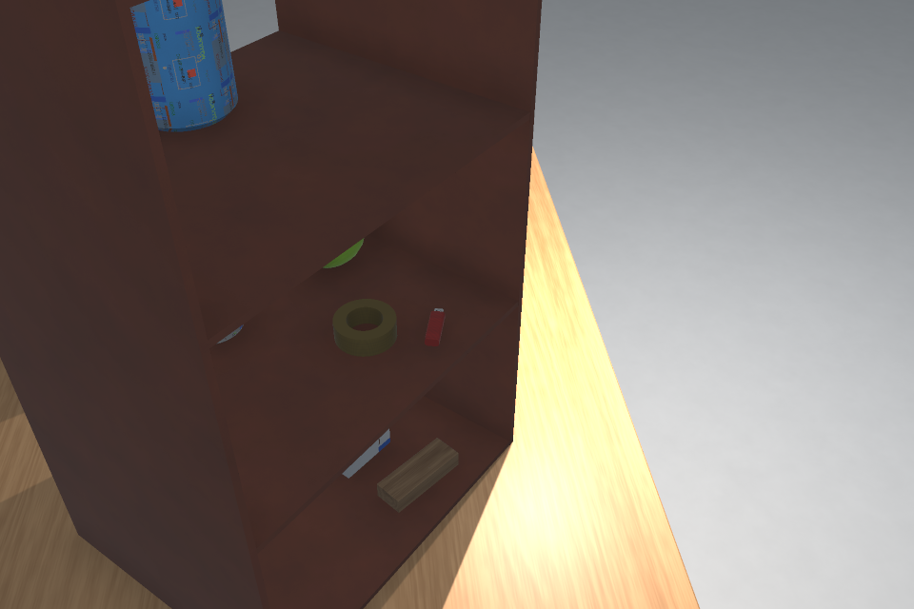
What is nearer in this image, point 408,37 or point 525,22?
point 525,22

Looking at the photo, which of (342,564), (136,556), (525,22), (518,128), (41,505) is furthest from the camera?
(41,505)

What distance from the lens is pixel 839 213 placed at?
2437mm

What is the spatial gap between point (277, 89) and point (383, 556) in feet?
1.408

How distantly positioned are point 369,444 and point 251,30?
303.3 centimetres

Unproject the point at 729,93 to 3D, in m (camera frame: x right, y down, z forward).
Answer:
(0.923, -0.713, 3.000)

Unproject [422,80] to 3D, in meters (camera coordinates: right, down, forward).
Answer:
(-0.029, -0.186, 0.736)

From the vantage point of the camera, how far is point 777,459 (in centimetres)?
175.8

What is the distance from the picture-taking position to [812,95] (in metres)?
2.992

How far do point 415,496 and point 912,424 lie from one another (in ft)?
4.500

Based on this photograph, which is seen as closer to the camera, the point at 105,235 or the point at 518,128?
the point at 105,235

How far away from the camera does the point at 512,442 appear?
94.2 centimetres

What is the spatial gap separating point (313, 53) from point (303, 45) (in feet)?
0.071

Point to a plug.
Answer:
(434,327)

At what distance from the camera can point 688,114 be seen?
2882mm

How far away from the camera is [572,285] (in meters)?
1.151

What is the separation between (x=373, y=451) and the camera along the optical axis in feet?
2.998

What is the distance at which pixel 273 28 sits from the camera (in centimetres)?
341.7
